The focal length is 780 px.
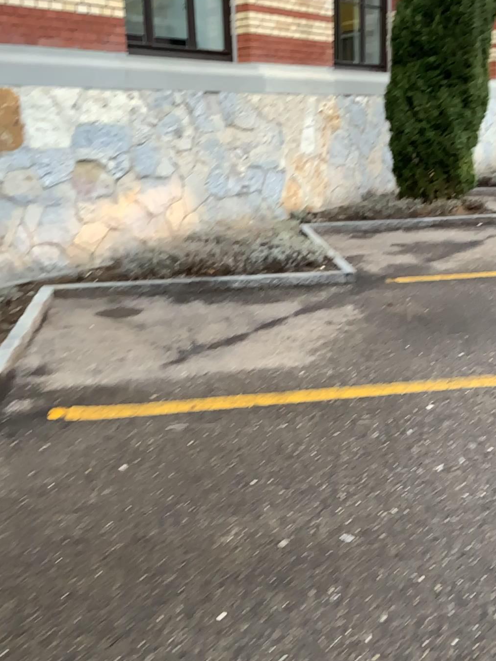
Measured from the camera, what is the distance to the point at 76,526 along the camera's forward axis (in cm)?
273

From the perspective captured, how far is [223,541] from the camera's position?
2590 mm

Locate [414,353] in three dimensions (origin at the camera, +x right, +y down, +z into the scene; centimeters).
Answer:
(93, 13, 431)

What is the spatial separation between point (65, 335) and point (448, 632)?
322 cm

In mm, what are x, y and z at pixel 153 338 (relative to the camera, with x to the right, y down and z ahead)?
(-565, 50, 4728)

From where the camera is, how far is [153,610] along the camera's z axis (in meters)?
2.25

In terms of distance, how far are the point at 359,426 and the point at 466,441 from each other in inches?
18.7

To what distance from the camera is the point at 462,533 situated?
2.56 meters

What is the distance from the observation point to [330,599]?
2.26 m

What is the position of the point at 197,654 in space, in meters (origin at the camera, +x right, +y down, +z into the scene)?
(-0.13, 0.85, 2.06)

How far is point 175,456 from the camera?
10.7 feet

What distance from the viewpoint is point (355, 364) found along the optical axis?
4.20m

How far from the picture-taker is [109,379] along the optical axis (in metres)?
4.13

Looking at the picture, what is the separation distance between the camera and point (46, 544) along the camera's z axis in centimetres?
262
